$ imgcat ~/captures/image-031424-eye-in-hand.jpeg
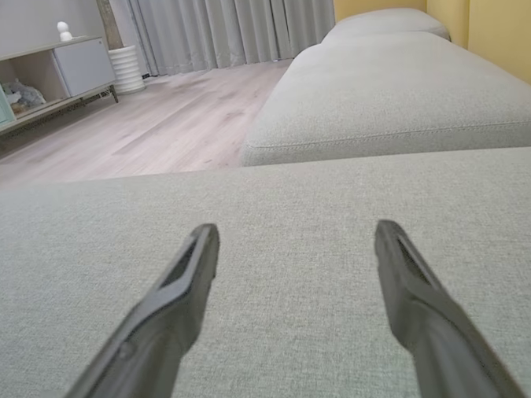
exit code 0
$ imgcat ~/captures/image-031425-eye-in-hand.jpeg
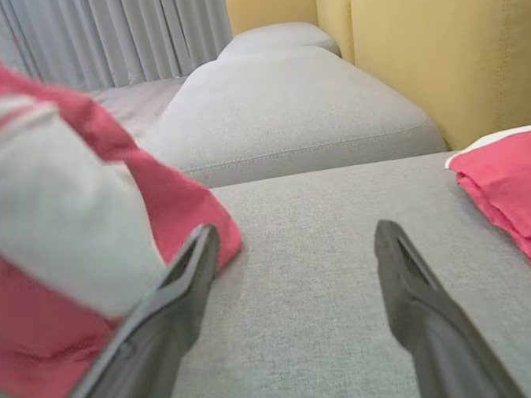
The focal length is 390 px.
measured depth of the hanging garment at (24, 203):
173 millimetres.
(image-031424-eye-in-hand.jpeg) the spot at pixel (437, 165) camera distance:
389 millimetres.
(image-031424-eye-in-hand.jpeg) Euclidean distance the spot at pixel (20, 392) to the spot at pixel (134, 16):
4197 millimetres.
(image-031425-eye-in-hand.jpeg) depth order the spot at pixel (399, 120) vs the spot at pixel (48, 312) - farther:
The spot at pixel (399, 120).
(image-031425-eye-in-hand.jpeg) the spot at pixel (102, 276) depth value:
192 millimetres.
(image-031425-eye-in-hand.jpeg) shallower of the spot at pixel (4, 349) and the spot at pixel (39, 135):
The spot at pixel (39, 135).
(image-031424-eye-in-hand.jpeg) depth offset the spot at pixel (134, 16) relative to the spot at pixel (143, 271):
3520 millimetres.
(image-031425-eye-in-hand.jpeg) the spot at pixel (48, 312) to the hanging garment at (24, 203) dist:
70 millimetres.
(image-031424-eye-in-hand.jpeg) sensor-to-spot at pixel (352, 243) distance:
280 millimetres.
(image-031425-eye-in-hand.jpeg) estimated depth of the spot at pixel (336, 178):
415 millimetres.
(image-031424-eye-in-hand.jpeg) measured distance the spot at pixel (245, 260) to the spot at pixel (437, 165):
232 millimetres.
